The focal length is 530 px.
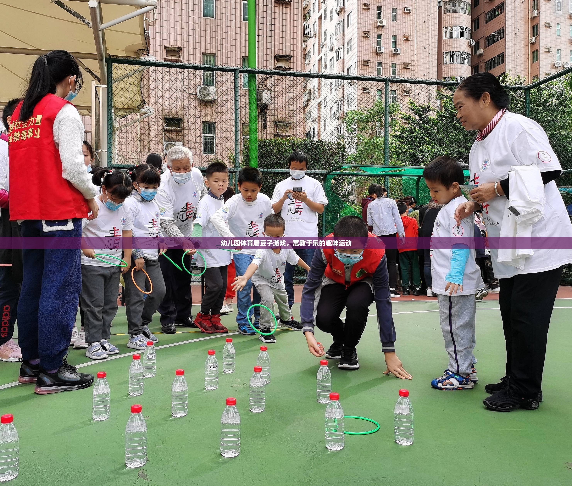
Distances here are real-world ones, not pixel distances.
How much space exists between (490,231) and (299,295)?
588 cm

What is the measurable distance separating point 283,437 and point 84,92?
9309 millimetres

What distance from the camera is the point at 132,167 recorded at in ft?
28.2

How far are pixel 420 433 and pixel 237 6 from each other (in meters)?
26.4

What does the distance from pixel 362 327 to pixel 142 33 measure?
6.67 meters

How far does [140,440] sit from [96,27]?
248 inches

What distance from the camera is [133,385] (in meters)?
3.78

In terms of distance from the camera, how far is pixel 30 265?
3.78 m

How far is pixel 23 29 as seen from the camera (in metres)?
8.41

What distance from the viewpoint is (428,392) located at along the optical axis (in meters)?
3.79

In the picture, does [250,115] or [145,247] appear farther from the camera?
[250,115]

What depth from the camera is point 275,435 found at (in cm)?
294

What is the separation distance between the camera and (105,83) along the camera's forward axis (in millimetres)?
9148

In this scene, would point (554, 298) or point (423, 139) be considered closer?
point (554, 298)

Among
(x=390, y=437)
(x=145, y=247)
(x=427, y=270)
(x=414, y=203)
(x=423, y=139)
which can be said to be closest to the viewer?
(x=390, y=437)

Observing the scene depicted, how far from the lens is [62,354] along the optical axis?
151 inches

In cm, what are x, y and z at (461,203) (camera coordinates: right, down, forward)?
(127, -28, 379)

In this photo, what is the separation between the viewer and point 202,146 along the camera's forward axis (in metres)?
16.2

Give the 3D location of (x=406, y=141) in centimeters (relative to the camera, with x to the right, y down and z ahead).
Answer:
(674, -568, 2955)

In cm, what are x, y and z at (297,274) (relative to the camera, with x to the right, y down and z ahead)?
(24, 63, 1058)

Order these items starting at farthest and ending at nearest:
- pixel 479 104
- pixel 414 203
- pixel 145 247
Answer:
pixel 414 203, pixel 145 247, pixel 479 104

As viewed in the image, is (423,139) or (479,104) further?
(423,139)

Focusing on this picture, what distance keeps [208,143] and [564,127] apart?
10.1 meters
